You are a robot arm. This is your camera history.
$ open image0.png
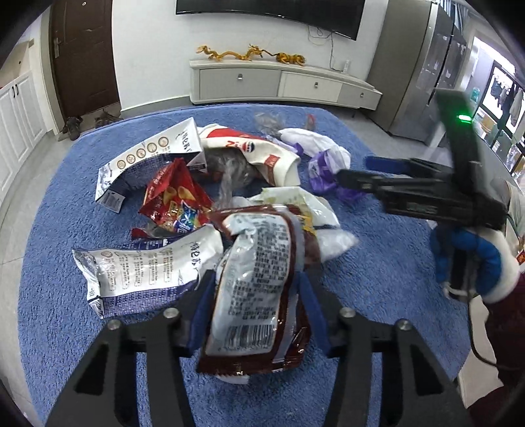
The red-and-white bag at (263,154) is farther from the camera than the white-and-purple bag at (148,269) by 1.8 inches.
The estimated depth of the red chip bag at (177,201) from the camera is 6.6 inches.
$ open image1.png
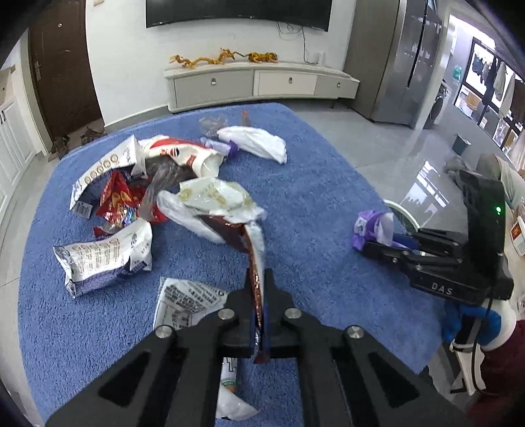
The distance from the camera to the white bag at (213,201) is 7.5 inches.
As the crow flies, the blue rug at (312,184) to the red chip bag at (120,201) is 9.9 inches.
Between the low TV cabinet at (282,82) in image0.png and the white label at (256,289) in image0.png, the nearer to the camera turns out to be the white label.
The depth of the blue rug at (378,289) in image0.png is 6.9 inches.
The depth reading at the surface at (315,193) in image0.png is 9.5 inches.
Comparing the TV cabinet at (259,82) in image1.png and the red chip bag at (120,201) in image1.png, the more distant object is the TV cabinet.
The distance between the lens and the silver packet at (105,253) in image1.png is 6.7 inches.
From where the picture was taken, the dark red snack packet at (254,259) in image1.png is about 4.4 inches away.
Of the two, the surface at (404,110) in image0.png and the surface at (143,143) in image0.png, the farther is the surface at (404,110) in image0.png.
